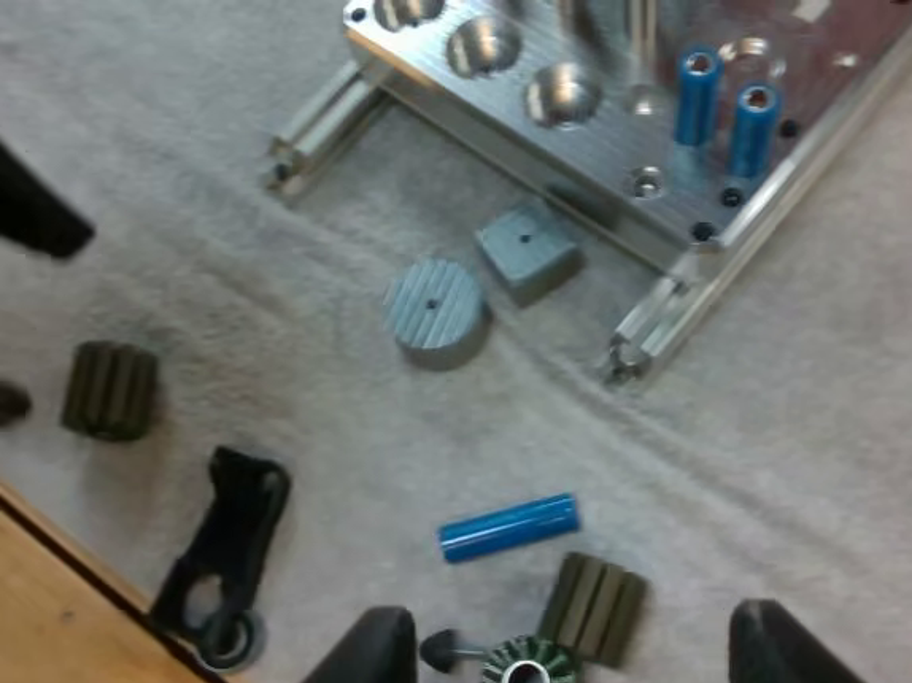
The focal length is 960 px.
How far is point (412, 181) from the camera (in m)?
0.54
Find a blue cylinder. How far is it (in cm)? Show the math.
Pixel: (548, 517)
Opposite edges: (440, 546), (575, 510)
Size in pixels = sqrt((575 - 440)**2 + (546 - 510)**2) = 140 px
True size ~ 6.6 cm
Depth = focal length * true size / size in pixels = 960 * 6.6 / 140 = 45.3 cm
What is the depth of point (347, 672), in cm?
9.1
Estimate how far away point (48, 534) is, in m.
0.49
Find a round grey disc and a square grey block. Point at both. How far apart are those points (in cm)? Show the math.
Round grey disc: pixel (436, 302), depth ~ 48.4 cm
Square grey block: pixel (528, 246), depth ~ 48.8 cm
Difference in the image plane ~ 5.4 cm
Depth difference = 48.8 - 48.4 = 0.4 cm
Distance = sqrt(difference in the image plane**2 + depth difference**2) = sqrt(5.4**2 + 0.4**2) = 5.4 cm
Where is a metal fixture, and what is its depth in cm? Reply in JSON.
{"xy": [528, 675], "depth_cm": 41.0}
